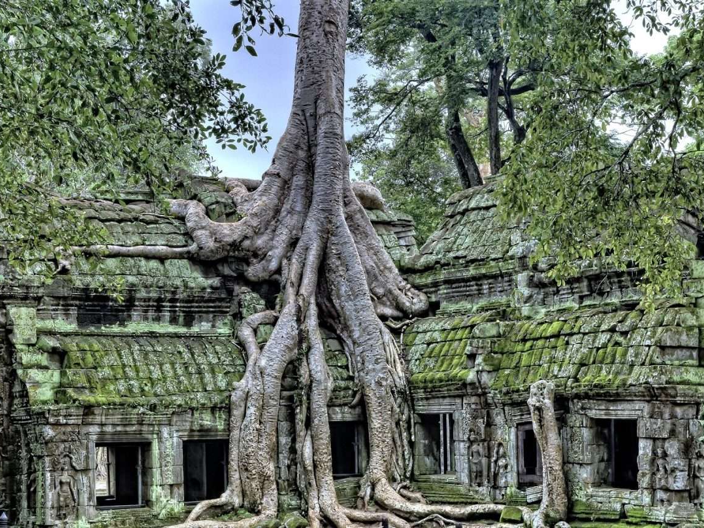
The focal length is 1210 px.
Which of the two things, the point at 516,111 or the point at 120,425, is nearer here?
the point at 120,425

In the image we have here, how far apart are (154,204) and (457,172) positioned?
1303 cm

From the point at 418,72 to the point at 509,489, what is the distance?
1157 centimetres

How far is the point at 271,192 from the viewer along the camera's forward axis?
18.3m

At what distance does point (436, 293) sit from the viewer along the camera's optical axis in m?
18.5

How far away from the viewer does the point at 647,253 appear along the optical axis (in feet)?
41.4

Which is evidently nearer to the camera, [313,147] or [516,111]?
[313,147]

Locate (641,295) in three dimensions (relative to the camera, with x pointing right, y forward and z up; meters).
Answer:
(3.61, 15.08, -0.39)

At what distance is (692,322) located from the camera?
1404 centimetres

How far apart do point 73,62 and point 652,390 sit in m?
7.53

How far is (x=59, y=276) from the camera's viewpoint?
1642 cm

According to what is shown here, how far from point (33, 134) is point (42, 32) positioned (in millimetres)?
1230

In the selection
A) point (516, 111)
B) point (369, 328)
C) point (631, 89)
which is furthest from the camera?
point (516, 111)

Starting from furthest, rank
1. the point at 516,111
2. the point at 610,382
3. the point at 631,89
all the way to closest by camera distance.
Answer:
1. the point at 516,111
2. the point at 610,382
3. the point at 631,89

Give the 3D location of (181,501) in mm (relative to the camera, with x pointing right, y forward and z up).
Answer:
(-2244, 16009, -3140)

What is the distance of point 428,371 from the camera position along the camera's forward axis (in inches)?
682

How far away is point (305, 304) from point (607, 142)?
10.1m

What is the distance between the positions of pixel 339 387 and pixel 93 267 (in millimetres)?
5995

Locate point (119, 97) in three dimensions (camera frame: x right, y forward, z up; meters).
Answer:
(-2.19, 11.44, 1.57)

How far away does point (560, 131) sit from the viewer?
39.3ft

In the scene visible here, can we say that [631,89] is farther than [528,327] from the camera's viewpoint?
No

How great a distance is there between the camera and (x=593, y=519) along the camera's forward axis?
47.1 ft

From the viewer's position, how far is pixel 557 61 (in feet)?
40.6
